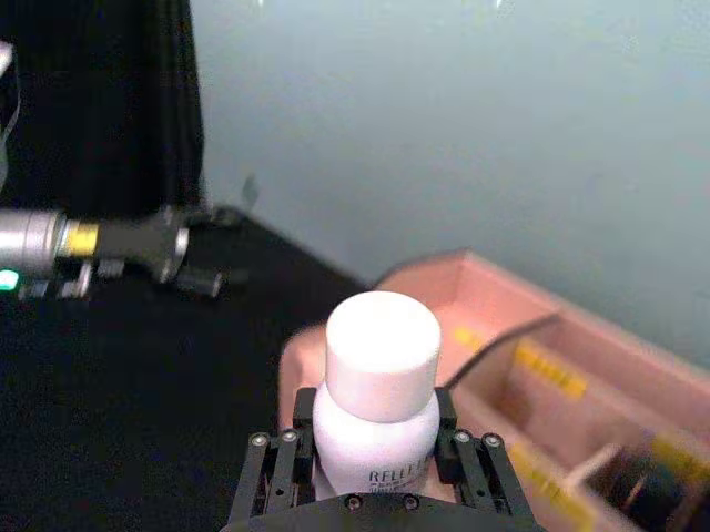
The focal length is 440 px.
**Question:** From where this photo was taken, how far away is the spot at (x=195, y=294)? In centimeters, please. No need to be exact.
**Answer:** About 37 cm

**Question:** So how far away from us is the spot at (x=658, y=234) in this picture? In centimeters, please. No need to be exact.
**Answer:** About 35 cm

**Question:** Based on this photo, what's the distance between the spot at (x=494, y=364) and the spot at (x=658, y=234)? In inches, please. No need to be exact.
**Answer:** About 7 in

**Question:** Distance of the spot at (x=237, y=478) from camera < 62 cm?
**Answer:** Yes

